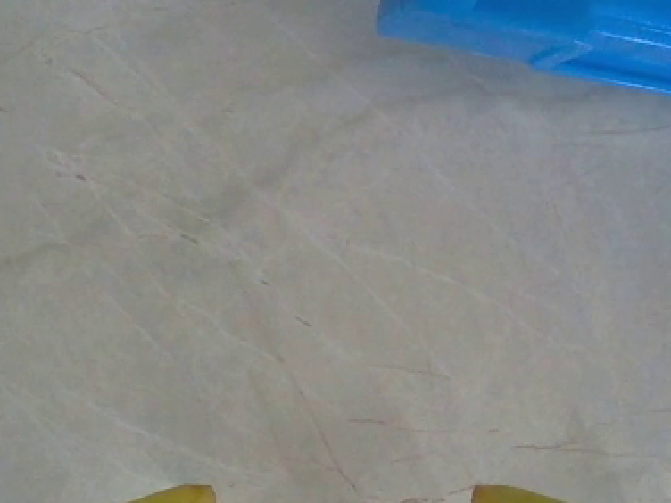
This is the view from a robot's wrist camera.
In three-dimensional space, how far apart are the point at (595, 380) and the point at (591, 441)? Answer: 0.020 m
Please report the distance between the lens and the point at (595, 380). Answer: 0.217 m
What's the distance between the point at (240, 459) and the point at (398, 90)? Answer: 0.114 m
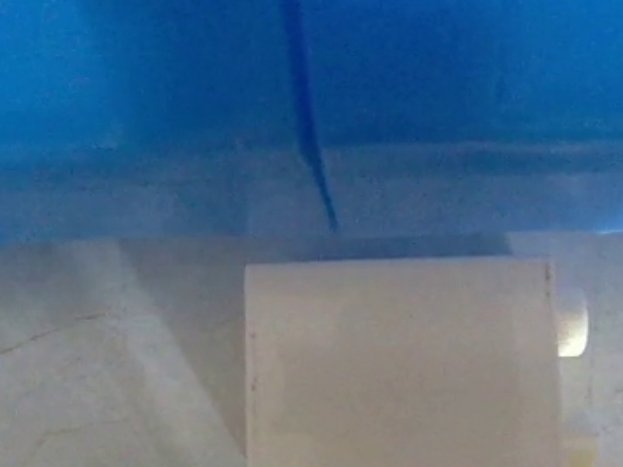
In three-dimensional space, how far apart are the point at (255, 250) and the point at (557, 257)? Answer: 0.044 m
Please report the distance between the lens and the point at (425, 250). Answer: 0.100 m
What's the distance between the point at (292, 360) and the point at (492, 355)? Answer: 0.024 m
